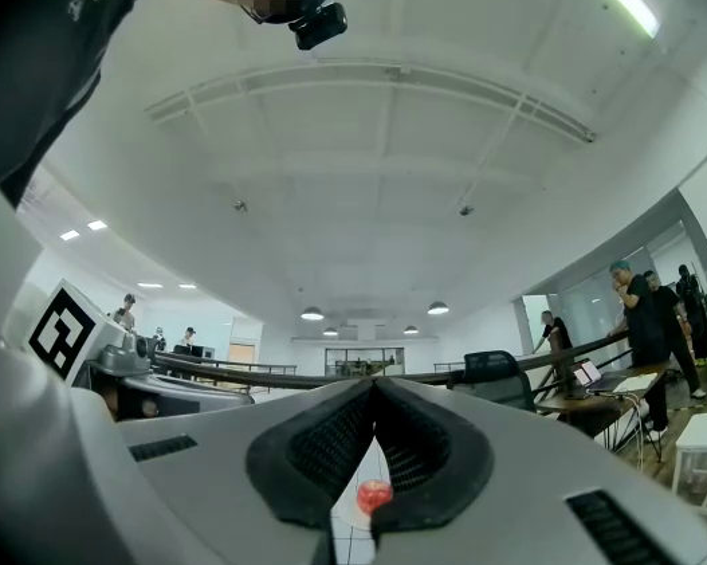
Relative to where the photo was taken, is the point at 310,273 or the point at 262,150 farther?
the point at 310,273

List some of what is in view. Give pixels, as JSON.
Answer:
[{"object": "apple", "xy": [373, 494]}]

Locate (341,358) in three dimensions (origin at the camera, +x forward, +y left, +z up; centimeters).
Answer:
(610.3, 39.9, -235.0)

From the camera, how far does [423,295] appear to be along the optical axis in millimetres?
5790

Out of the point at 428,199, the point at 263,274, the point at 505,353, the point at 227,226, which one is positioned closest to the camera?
the point at 505,353

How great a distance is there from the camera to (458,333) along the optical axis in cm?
536.4

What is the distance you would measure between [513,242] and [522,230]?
0.307 metres

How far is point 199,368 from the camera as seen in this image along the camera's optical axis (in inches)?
43.96

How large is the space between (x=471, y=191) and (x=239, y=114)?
3.205 metres

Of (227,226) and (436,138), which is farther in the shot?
(227,226)

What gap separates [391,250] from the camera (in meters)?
4.200

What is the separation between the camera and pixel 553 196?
1.992m

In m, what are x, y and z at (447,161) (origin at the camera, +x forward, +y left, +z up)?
(2.283, -1.218, 1.620)

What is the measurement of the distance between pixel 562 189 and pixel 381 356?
5.939 meters

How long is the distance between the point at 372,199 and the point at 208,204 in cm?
278.7

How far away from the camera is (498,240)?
333.1 cm

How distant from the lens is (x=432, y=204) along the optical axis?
118.16 inches

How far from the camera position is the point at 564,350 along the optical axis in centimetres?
97.8
